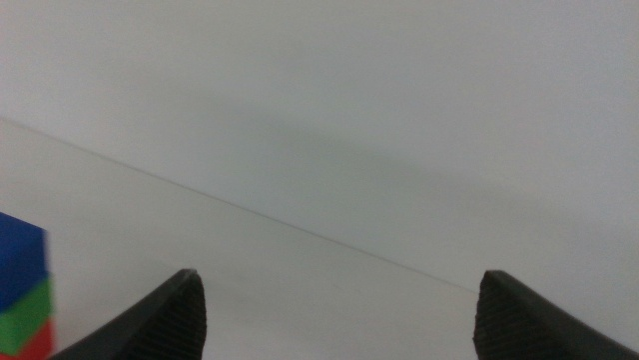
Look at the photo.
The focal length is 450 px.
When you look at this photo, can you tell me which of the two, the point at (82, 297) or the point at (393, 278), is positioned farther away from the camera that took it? The point at (393, 278).
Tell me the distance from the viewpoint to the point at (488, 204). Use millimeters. 584 mm.
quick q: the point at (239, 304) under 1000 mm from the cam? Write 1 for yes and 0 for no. 1
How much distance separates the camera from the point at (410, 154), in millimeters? 582 mm.
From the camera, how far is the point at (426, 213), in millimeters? 614 mm.
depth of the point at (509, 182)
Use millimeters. 563 mm.
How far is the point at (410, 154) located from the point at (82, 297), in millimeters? 420 mm.
